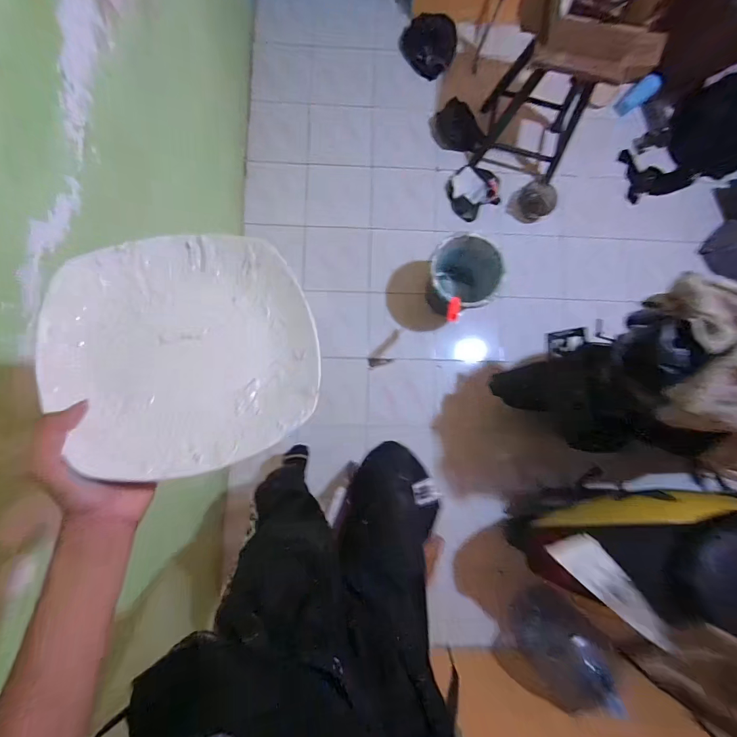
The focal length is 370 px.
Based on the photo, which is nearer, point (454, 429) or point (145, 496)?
point (145, 496)

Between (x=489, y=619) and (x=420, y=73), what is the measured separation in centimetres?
240.9

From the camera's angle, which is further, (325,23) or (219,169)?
(325,23)

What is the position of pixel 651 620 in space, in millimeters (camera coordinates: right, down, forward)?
(262, 233, 345)

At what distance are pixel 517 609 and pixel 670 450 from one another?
34.18 inches

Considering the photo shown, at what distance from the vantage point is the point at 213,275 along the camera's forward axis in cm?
38.8

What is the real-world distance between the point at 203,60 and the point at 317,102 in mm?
516

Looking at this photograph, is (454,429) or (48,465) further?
(454,429)

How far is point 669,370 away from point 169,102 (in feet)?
4.808

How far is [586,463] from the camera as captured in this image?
1.386 metres

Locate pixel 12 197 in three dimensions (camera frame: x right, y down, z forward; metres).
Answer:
(-0.585, -0.281, 0.611)

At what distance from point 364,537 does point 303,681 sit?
237 millimetres

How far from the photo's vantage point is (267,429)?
13.58 inches

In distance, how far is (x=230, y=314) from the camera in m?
0.385

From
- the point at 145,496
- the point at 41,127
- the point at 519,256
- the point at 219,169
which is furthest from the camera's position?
the point at 519,256

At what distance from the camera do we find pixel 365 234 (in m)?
1.635

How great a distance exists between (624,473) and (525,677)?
0.849 meters

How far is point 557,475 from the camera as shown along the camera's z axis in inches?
57.82

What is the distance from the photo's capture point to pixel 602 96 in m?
1.686

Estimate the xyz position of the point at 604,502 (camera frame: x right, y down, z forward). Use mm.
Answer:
(823, 468, 1299)

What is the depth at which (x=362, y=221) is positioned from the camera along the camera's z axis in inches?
66.52

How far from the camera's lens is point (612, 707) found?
43.01 inches

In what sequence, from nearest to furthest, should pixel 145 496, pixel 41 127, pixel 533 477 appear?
1. pixel 145 496
2. pixel 41 127
3. pixel 533 477
